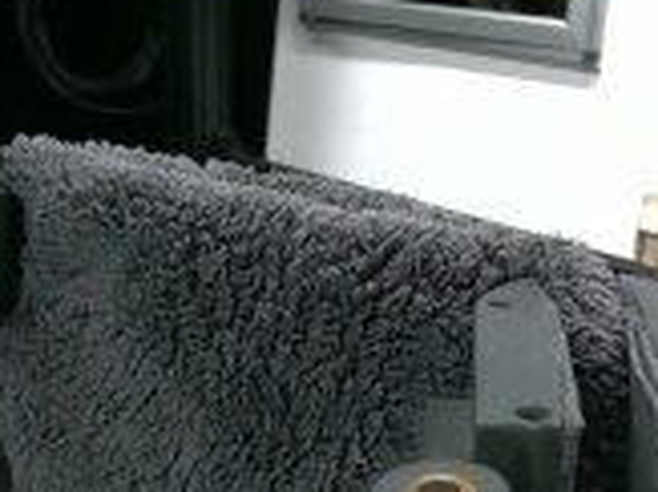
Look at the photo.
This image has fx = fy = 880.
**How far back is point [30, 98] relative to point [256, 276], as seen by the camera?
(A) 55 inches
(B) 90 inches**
(A) 55 inches

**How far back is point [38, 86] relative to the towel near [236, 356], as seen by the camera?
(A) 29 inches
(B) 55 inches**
(B) 55 inches

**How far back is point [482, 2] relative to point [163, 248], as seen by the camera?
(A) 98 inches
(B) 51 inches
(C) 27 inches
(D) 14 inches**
(B) 51 inches

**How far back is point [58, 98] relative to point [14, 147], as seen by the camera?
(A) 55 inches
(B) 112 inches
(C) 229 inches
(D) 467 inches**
(A) 55 inches

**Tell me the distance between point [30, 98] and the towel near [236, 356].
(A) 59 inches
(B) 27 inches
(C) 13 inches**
(A) 59 inches

